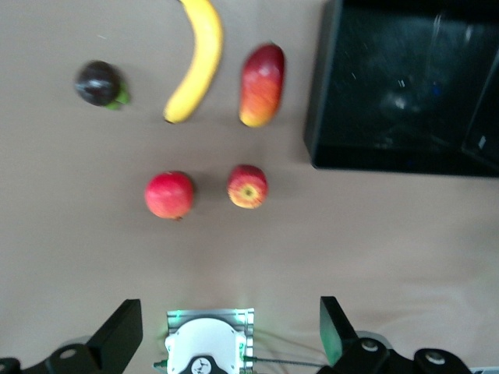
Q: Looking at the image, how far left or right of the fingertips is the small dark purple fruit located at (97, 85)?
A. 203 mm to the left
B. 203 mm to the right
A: A
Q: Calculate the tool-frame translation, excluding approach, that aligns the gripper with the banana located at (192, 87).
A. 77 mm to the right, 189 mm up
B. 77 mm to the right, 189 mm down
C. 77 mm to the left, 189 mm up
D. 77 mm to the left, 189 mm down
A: C
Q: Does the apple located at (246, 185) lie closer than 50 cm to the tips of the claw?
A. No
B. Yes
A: B
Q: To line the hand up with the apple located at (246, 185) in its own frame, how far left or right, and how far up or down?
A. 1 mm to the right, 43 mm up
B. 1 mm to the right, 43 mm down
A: A
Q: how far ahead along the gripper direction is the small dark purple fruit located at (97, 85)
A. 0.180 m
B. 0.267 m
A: B
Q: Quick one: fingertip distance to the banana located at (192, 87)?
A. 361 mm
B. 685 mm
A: A
